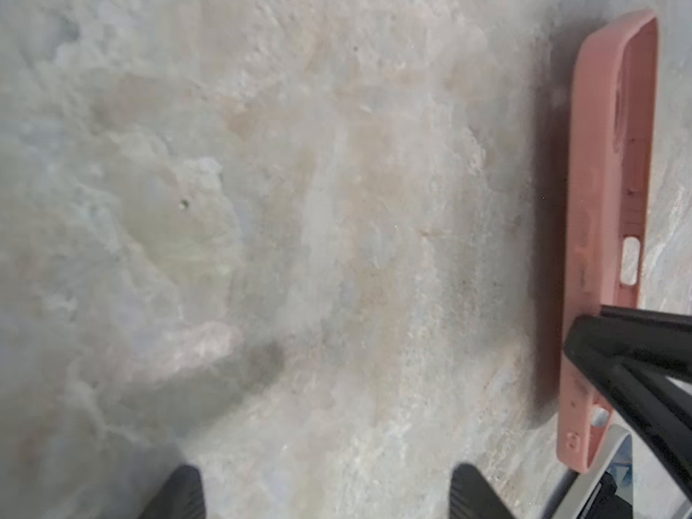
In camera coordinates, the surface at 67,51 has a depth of 7 cm.
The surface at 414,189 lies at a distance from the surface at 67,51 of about 8 cm.
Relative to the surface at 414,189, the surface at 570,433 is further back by 6 cm.
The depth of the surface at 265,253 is 10 cm.
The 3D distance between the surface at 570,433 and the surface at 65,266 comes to 18 cm.
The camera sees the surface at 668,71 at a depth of 21 cm.
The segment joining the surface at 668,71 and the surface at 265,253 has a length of 21 cm.
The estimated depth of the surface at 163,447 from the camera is 9 cm.
